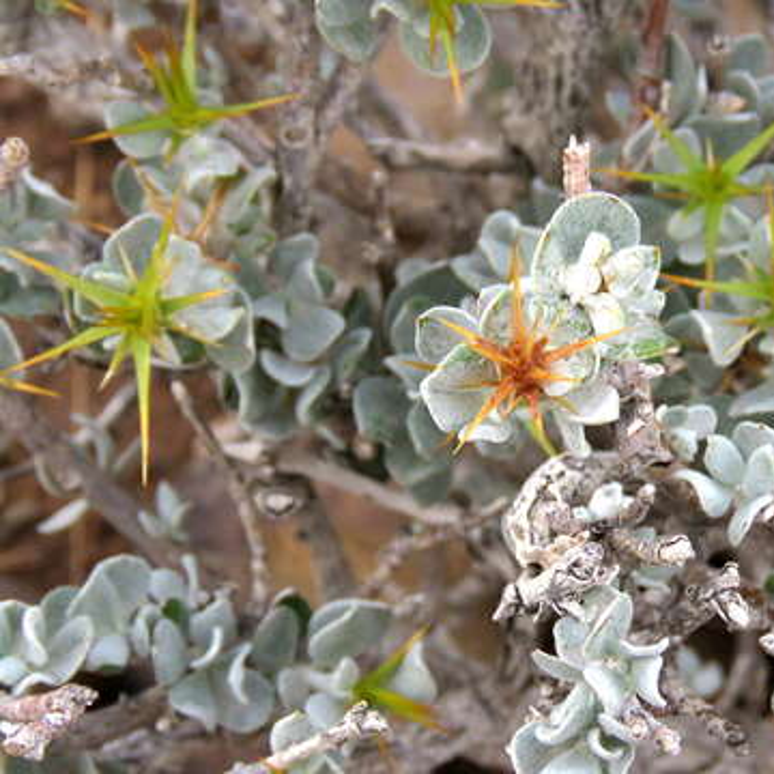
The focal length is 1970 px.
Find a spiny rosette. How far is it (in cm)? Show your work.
Pixel: (547, 332)
Edges: (446, 431), (639, 237)
Size in pixels = sqrt((639 - 446)**2 + (431 - 237)**2) = 274 px
Real size ~ 3.1 cm
Distance from the camera = focal length * real size / size in pixels = 1970 * 3.1 / 274 = 22.3 cm
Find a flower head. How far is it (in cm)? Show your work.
Pixel: (510, 364)
Edges: (420, 355), (596, 368)
Size in pixels = sqrt((596 - 420)**2 + (368 - 355)**2) = 176 px
Real size ~ 2.0 cm
Distance from the camera = focal length * real size / size in pixels = 1970 * 2.0 / 176 = 22.4 cm
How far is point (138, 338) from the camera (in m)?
0.238
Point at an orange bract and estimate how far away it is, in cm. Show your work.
Pixel: (519, 362)
Edges: (461, 448), (517, 256)
Size in pixels = sqrt((517 - 461)**2 + (448 - 256)**2) = 200 px
Real size ~ 2.2 cm
Distance from the camera = focal length * real size / size in pixels = 1970 * 2.2 / 200 = 21.7 cm
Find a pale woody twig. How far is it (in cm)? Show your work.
Pixel: (237, 497)
Edges: (179, 381), (267, 598)
Size in pixels = sqrt((267 - 179)**2 + (598 - 381)**2) = 234 px
Real size ~ 3.4 cm
Distance from the camera = focal length * real size / size in pixels = 1970 * 3.4 / 234 = 28.6 cm
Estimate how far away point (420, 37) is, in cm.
25.1
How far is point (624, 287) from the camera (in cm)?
22.0
